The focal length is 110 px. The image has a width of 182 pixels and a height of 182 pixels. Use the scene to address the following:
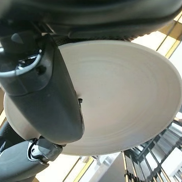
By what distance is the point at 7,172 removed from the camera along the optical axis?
122mm

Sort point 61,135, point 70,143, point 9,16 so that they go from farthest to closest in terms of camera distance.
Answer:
point 70,143 → point 61,135 → point 9,16

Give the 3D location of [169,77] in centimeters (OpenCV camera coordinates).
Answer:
(7.4, -1.2, 11.6)

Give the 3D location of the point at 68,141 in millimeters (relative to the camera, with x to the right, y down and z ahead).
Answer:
(-17, 39, 85)

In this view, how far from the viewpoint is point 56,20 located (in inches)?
1.92

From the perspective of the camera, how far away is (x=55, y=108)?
2.46 inches

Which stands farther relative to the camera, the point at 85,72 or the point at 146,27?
the point at 85,72

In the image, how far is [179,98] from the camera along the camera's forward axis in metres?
0.132

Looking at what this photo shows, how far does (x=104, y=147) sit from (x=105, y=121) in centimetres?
4.8

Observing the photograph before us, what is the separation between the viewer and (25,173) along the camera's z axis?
0.120 m

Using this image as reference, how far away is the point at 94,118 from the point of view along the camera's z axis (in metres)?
0.167

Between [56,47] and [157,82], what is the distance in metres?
0.110

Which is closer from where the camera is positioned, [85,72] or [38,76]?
[38,76]

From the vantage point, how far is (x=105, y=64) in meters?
0.110

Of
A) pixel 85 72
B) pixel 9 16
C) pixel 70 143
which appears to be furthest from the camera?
pixel 70 143

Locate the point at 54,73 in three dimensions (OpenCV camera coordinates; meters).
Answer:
(-0.018, -0.008, 0.055)

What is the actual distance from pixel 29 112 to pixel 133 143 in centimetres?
17.0

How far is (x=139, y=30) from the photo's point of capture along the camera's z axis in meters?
0.061

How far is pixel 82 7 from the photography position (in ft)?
0.147

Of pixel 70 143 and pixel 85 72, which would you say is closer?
pixel 85 72

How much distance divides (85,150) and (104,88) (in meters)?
0.114

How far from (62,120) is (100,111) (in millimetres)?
96
